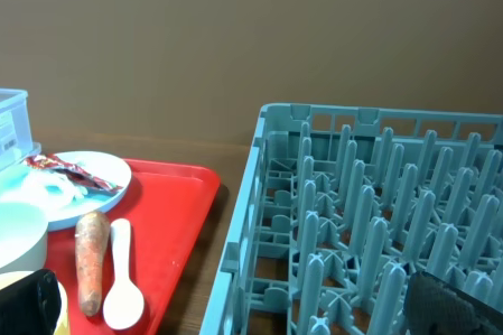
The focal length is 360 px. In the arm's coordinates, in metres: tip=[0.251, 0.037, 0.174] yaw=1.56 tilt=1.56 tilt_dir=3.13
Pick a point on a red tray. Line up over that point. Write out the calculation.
Red tray: pixel (165, 205)
Spot straight below the gripper: below the image
Gap right in the image ≈ -0.086 m
Gap up in the image ≈ 0.322 m
Image right, in the arm's axes = (cos(yaw), sin(yaw)) = (cos(1.56), sin(1.56)) = (0.011, 1.000)
Image up, in the arm's axes = (-sin(yaw), cos(yaw)) = (-1.000, 0.011)
Move = gap right × image right + gap up × image up = -0.086 × (0.011, 1.000) + 0.322 × (-1.000, 0.011) = (-0.323, -0.082) m
Target = tip + move = (0.251, 0.037) + (-0.323, -0.082) = (-0.072, -0.045) m
Distance to move = √((-0.323)² + (-0.082)²) = 0.333 m
Lined up before moving (within 0.02 m)? 0.333 ≥ 0.02, so no
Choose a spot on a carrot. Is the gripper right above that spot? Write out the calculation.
Carrot: pixel (93, 224)
Spot straight below the gripper: below the image
Gap right in the image ≈ -0.144 m
Gap up in the image ≈ 0.236 m
Image right, in the arm's axes = (cos(yaw), sin(yaw)) = (cos(1.56), sin(1.56)) = (0.011, 1.000)
Image up, in the arm's axes = (-sin(yaw), cos(yaw)) = (-1.000, 0.011)
Move = gap right × image right + gap up × image up = -0.144 × (0.011, 1.000) + 0.236 × (-1.000, 0.011) = (-0.238, -0.141) m
Target = tip + move = (0.251, 0.037) + (-0.238, -0.141) = (0.013, -0.104) m
Distance to move = √((-0.238)² + (-0.141)²) = 0.277 m
Lined up (within 0.02 m)? 0.277 ≥ 0.02, so no
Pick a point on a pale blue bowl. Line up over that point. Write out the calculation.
Pale blue bowl: pixel (1, 224)
Spot straight below the gripper: below the image
Gap right in the image ≈ -0.242 m
Gap up in the image ≈ 0.237 m
Image right, in the arm's axes = (cos(yaw), sin(yaw)) = (cos(1.56), sin(1.56)) = (0.011, 1.000)
Image up, in the arm's axes = (-sin(yaw), cos(yaw)) = (-1.000, 0.011)
Move = gap right × image right + gap up × image up = -0.242 × (0.011, 1.000) + 0.237 × (-1.000, 0.011) = (-0.240, -0.239) m
Target = tip + move = (0.251, 0.037) + (-0.240, -0.239) = (0.011, -0.202) m
Distance to move = √((-0.240)² + (-0.239)²) = 0.339 m
Lined up before moving (within 0.02 m)? 0.339 ≥ 0.02, so no
